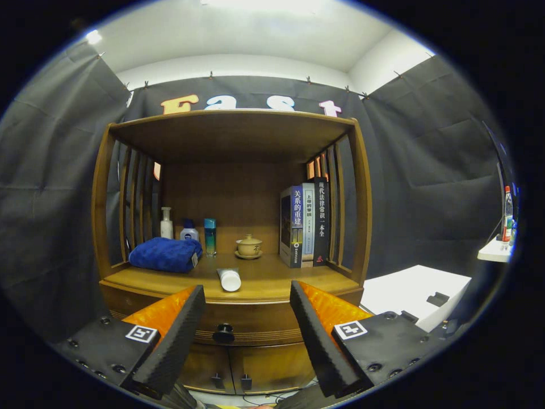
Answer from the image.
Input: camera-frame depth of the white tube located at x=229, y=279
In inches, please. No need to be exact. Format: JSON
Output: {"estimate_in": 13}
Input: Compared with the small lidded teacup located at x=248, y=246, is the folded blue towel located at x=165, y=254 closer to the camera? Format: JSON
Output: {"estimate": true}
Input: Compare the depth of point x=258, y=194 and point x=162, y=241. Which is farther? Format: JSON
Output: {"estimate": "point x=258, y=194"}
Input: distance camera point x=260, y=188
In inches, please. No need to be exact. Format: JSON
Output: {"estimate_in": 29}
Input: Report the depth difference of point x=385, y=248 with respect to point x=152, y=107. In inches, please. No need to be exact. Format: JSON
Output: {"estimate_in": 9}
